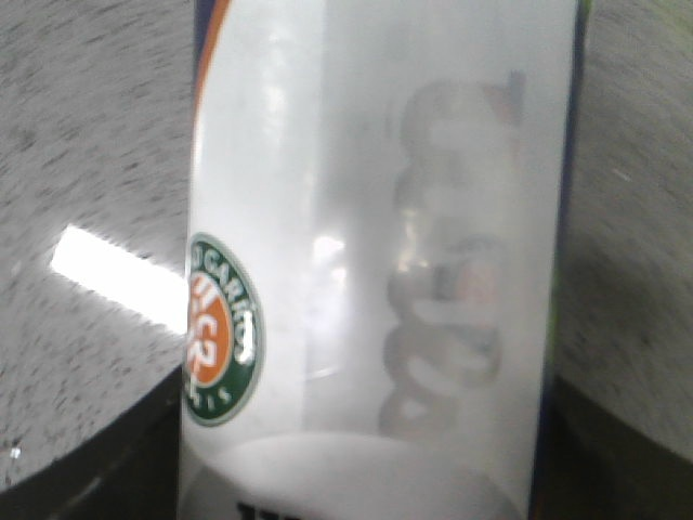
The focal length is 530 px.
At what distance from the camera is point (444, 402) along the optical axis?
83 millimetres

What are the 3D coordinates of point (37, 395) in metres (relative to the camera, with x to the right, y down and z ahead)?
(-0.122, 0.059, 0.214)

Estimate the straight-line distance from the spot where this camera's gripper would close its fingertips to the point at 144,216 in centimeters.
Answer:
13.6

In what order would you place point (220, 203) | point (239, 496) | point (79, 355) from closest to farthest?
1. point (239, 496)
2. point (220, 203)
3. point (79, 355)

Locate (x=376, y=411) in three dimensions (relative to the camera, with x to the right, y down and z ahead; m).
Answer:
(0.005, 0.025, 0.081)

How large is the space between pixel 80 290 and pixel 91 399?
43 millimetres

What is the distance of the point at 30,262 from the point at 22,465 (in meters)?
0.081

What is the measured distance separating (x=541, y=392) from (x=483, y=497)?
1.28 inches

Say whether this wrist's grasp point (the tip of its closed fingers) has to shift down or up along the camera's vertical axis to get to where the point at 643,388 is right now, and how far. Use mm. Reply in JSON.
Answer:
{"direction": "down", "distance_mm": 25}

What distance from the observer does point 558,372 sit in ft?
0.713

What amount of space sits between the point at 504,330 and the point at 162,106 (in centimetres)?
17.7

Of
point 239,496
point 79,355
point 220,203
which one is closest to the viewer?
point 239,496

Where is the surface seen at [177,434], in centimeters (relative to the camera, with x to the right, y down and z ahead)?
(-2.9, 3.3, 9.4)

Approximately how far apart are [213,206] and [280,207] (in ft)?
0.044

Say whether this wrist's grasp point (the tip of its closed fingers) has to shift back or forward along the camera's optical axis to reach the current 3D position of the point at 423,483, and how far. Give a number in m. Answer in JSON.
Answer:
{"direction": "back", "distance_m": 0.034}

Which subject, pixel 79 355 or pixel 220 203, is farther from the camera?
pixel 79 355

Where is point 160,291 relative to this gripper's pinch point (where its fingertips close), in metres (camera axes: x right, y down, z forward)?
(-0.076, -0.014, 0.098)

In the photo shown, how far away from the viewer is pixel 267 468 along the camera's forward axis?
8.3cm

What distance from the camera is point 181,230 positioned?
215 mm

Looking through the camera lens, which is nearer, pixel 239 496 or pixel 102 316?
pixel 239 496

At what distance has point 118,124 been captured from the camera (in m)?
0.215

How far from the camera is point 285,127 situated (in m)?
0.080

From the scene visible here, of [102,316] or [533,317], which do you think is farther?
[102,316]

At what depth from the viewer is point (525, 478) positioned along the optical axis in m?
0.069

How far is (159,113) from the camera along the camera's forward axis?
215mm

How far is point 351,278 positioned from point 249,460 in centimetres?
2.9

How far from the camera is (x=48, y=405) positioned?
0.703 ft
